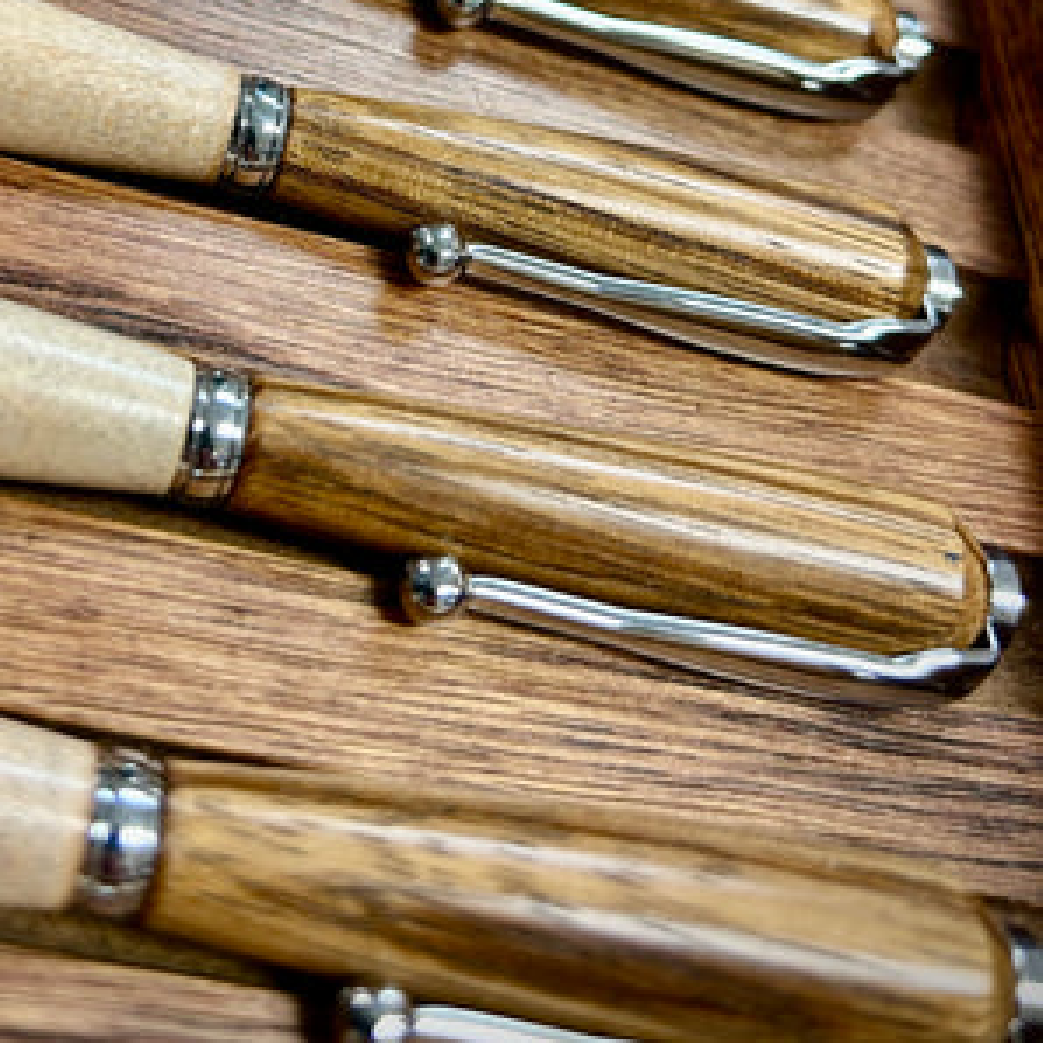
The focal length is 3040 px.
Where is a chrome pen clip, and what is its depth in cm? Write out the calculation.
Location: (729, 638)
Edge pixels: (400, 596), (995, 659)
Span in the image = sqrt((995 - 400)^2 + (659 - 596)^2) = 598 px
Real span ≈ 4.4 cm
Depth = focal length * real span / span in the image = 3040 * 4.4 / 598 = 22.4 cm
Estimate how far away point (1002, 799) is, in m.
0.223
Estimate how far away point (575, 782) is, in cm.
21.3
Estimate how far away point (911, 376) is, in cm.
24.5
